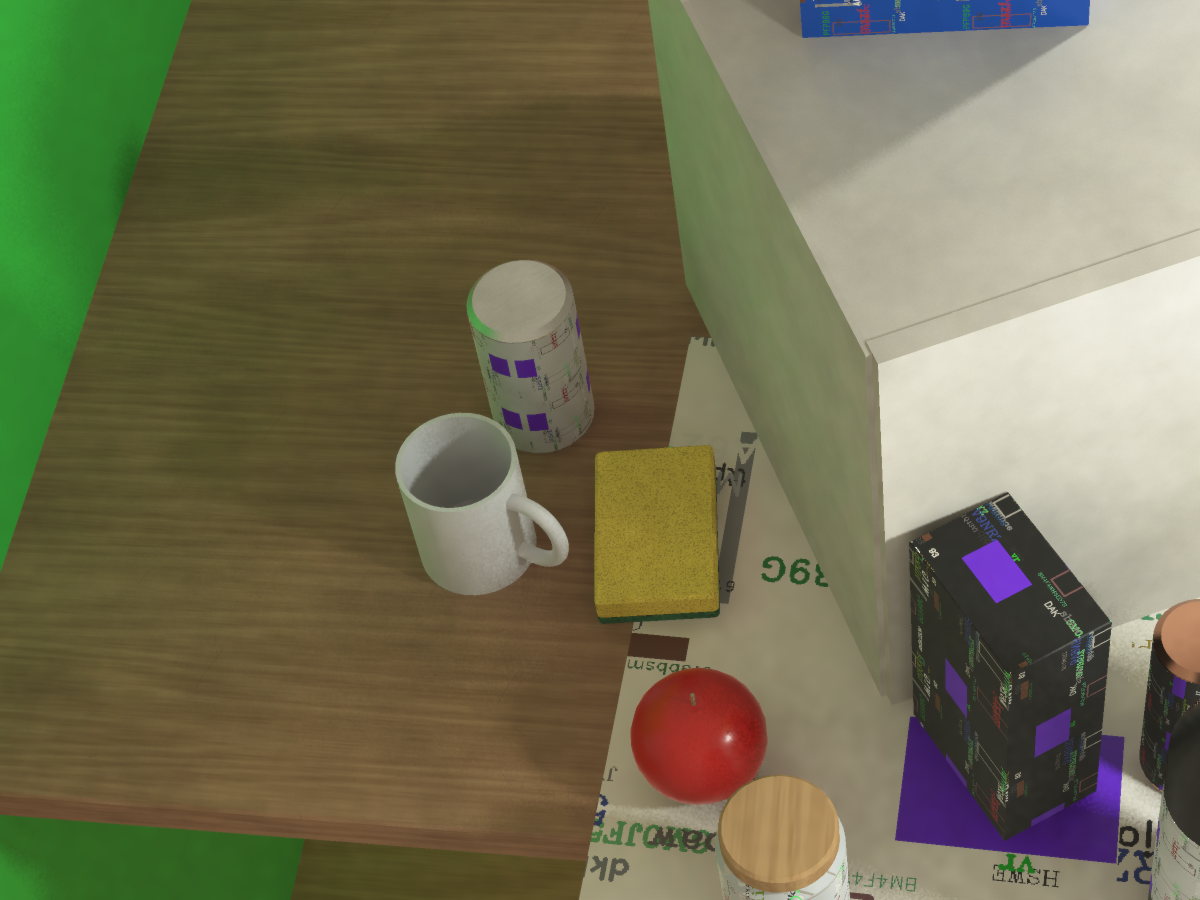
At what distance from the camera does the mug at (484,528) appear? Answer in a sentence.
It's roughly 5.0 feet from the lens.

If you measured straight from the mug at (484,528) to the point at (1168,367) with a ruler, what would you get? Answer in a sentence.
They're about 1.4 feet apart.

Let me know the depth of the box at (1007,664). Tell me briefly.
Maybe 4.2 feet.

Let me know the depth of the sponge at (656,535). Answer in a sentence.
The camera is 5.1 feet from the sponge at (656,535).

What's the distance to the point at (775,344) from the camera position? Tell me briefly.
4.8 feet, roughly.

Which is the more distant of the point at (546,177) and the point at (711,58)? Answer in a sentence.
That's the point at (546,177).

